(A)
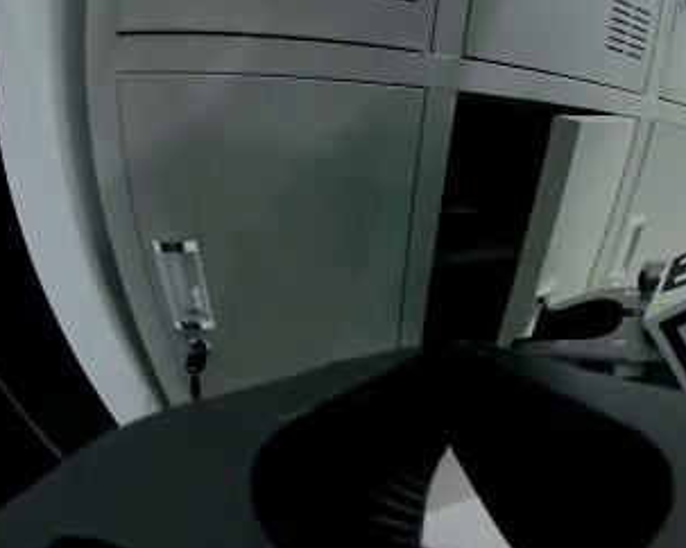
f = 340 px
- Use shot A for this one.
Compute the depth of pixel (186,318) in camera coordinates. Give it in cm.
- 36.8 centimeters.
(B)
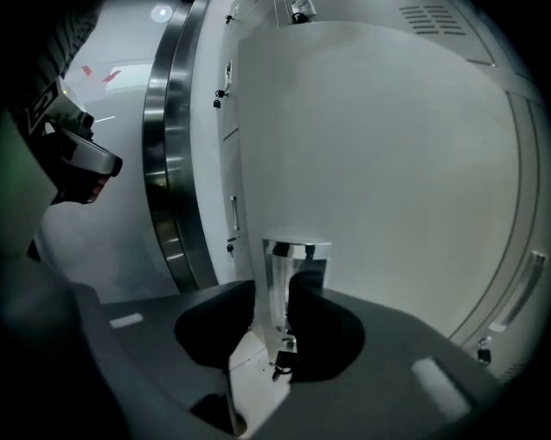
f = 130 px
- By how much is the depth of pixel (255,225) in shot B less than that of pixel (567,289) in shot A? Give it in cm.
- 9.5 centimeters.
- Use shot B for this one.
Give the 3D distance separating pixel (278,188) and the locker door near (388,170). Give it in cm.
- 16.9 centimeters.
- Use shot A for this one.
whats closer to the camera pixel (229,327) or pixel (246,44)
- Pixel (246,44).
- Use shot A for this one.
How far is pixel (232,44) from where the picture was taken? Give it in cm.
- 22.8 centimeters.
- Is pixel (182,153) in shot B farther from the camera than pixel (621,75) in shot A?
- Yep.
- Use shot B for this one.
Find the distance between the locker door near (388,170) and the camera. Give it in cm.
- 10.5 centimeters.
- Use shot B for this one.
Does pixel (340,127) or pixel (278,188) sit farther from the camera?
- Pixel (278,188).
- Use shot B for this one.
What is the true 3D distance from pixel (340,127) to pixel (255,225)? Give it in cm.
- 25.8 centimeters.
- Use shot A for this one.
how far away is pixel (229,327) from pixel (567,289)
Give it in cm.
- 42.6 centimeters.
